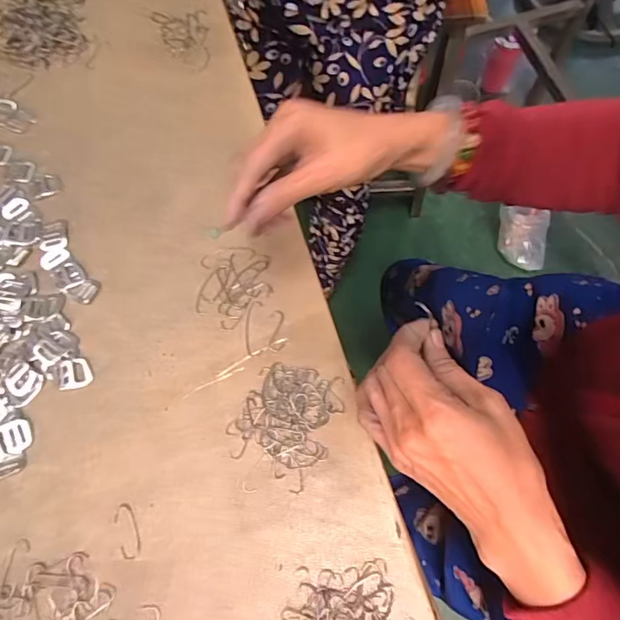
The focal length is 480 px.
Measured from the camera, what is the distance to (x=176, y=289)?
0.45 m

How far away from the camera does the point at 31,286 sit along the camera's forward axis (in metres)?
0.45

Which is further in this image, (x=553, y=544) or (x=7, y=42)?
(x=7, y=42)

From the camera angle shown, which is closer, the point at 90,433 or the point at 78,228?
the point at 90,433

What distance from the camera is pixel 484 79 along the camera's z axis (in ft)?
5.16

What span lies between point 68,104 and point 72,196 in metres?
0.12

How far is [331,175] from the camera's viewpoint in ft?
1.00

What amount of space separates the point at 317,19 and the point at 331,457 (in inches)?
24.92

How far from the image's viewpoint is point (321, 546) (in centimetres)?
36.4

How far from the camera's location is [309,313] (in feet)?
1.42

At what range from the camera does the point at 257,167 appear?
301 mm

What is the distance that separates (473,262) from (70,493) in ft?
3.91

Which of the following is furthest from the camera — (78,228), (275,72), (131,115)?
(275,72)

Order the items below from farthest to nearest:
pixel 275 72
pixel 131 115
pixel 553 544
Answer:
pixel 275 72 > pixel 131 115 > pixel 553 544

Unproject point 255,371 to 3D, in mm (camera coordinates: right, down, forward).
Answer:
(-47, 53, 414)

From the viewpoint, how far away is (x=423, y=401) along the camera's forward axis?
9.80 inches

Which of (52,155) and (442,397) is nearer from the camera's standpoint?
(442,397)

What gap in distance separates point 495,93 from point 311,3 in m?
1.15

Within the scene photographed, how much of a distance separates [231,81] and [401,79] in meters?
0.37

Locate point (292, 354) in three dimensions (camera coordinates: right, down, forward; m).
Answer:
(-0.016, 0.039, 0.419)

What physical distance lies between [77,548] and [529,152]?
0.45 metres

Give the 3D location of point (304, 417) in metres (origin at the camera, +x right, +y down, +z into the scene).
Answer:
(-0.005, 0.089, 0.397)

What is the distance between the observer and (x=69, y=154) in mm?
509
